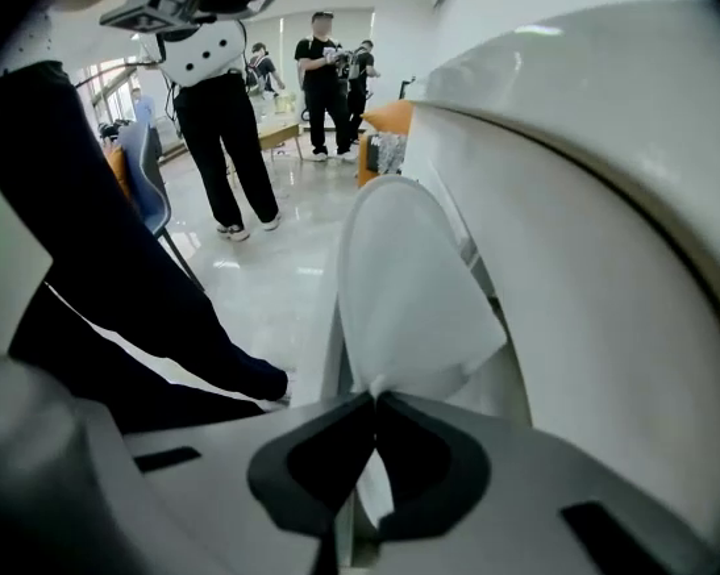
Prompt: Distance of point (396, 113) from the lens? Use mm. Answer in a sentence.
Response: Measured from the camera, point (396, 113) is 1039 mm away.

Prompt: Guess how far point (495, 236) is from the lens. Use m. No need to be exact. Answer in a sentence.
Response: The estimated depth of point (495, 236) from the camera is 0.13 m.

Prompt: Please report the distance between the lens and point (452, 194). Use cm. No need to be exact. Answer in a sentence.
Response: From the viewpoint of this photo, point (452, 194) is 22 cm away.

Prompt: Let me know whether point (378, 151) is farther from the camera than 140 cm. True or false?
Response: false

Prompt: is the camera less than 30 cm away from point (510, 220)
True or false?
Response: true

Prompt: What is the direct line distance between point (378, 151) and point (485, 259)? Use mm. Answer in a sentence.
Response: The segment joining point (378, 151) and point (485, 259) has a length of 966 mm.

